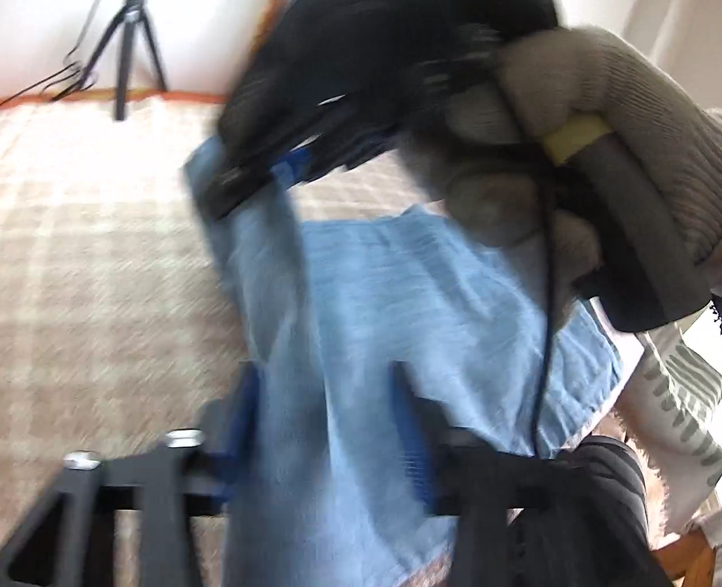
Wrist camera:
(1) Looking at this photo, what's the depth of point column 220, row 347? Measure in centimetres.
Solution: 19.5 centimetres
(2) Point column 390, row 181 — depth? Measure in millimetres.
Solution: 465 millimetres
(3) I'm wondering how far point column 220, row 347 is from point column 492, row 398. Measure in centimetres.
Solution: 19.2 centimetres
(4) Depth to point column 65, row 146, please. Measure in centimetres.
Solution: 23.4 centimetres
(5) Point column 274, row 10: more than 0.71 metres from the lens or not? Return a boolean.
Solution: false
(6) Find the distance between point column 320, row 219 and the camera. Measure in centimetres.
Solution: 33.1 centimetres
